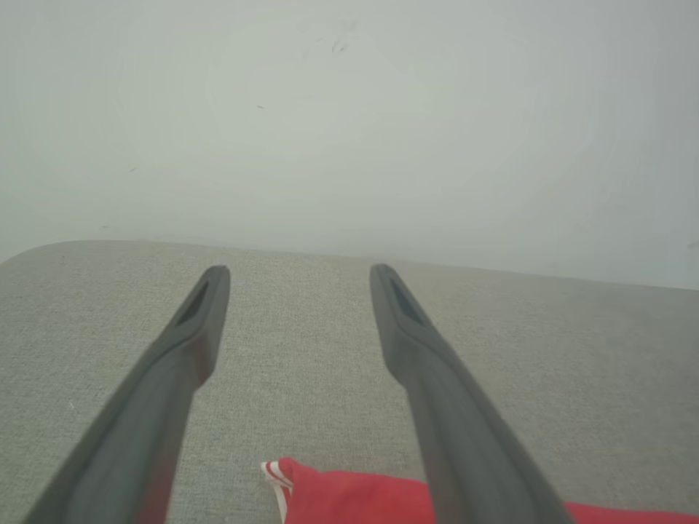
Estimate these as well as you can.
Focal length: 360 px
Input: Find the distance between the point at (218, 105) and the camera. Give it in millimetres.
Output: 515
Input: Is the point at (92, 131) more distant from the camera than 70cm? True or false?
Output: false
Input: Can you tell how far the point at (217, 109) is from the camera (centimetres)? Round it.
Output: 52
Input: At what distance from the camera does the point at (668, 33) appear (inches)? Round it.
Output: 21
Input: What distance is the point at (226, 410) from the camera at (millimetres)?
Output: 244
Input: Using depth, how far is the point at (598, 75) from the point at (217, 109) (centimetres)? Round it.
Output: 58
